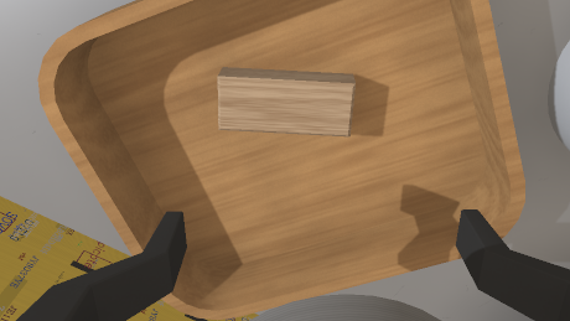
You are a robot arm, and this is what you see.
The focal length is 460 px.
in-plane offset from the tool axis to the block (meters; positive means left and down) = (0.013, -0.021)
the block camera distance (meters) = 0.208
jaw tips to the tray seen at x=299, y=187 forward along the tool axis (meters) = 0.081
